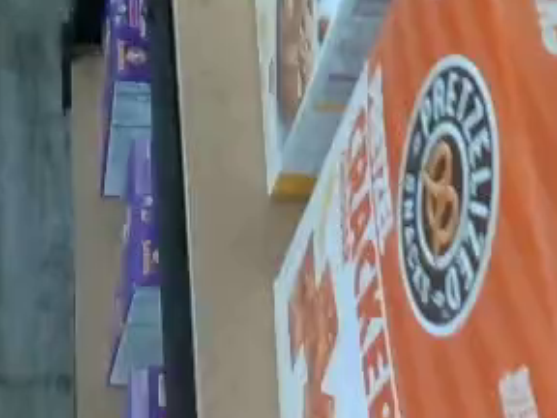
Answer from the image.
[request] What is the distance between the surface at <302, 291> and the surface at <430, 88>, measured point to point? Tell me briefly.
[reply] 0.127 m
[request] What is the distance between the camera and the surface at <260, 105>? Tell me briefly.
[reply] The surface at <260, 105> sits about 0.453 m away.
[request] The surface at <534, 138> is how far from the camera? Tell me briefly.
[reply] Around 0.197 m.
[request] The surface at <302, 291> or the surface at <202, 59>, which one's closer? Tell me briefly.
[reply] Closer: the surface at <302, 291>
[request] Compute the depth of the surface at <29, 320> in camera coordinates. Tell me briefly.
[reply] Somewhere near 1.170 m.
[request] For my depth test, please say which of the surface at <430, 88> and the surface at <66, 182> is the farther object. Tell me briefly.
[reply] The surface at <66, 182> is deeper.
